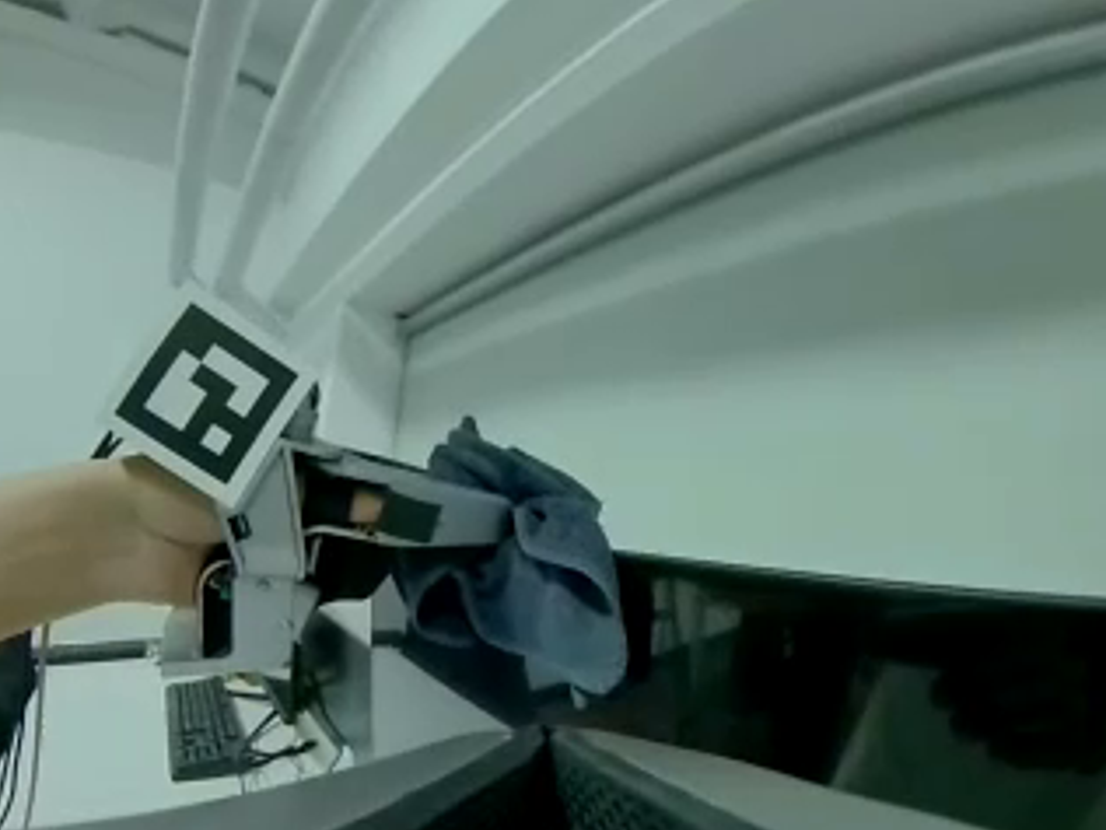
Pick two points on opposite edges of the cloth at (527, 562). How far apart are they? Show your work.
Actual span ≈ 9.4 cm
Opposite edges: (500, 644), (558, 471)
Span in pixels = √((558 - 500)² + (644 - 471)²) = 182 px
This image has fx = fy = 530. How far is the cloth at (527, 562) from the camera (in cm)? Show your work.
Distance from the camera = focal length × actual span / span in pixels = 530 × 9.4 / 182 = 27.4 cm
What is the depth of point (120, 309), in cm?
166.4
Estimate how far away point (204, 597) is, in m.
0.208
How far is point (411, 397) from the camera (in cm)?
148.4
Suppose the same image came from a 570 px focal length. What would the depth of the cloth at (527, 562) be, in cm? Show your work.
Distance from the camera = focal length × actual span / span in pixels = 570 × 9.4 / 182 = 29.4 cm
